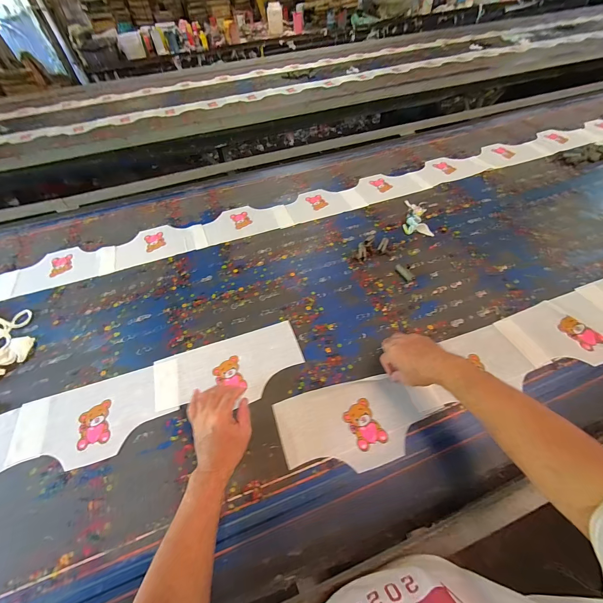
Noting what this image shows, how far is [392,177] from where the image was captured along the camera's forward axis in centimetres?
105.0

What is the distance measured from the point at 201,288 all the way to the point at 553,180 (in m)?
1.282

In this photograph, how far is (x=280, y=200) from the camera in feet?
3.304

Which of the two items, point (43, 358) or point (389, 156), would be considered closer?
point (43, 358)

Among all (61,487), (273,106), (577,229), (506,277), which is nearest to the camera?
(61,487)

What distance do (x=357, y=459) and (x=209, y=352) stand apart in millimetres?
392

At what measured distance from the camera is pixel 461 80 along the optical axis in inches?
71.23

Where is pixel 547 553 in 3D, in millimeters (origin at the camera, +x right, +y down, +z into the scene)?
(311, 319, 351)

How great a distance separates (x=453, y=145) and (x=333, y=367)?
44.34 inches

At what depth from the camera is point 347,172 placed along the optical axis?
44.38 inches

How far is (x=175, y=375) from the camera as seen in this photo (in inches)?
24.46

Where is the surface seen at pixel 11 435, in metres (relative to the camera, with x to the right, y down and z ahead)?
(-0.591, 0.273, 0.566)

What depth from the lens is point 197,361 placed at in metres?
0.642

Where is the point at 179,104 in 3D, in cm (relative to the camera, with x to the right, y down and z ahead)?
(-75.6, -122.5, 172.3)

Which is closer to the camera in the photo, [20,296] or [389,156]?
[20,296]

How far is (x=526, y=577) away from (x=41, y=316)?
43.17 inches

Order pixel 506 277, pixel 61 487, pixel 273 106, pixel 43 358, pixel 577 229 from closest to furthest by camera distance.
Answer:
pixel 61 487 < pixel 43 358 < pixel 506 277 < pixel 577 229 < pixel 273 106

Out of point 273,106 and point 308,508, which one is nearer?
point 308,508

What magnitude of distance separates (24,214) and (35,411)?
829 millimetres

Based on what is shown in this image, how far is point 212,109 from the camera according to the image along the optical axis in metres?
1.574

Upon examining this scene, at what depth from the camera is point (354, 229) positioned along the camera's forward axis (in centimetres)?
89.9

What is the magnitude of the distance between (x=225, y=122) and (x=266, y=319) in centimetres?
140.1

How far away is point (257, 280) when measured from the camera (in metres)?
0.785
